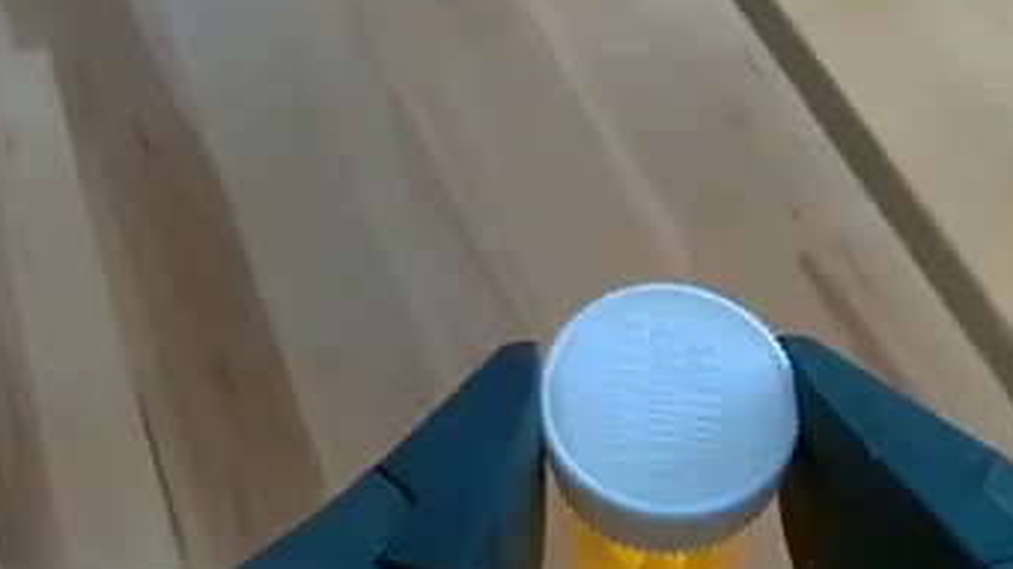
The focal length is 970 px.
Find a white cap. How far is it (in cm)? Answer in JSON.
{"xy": [668, 409], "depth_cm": 9.6}
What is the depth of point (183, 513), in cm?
27.6
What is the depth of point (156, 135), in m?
0.341
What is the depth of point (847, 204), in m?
0.371
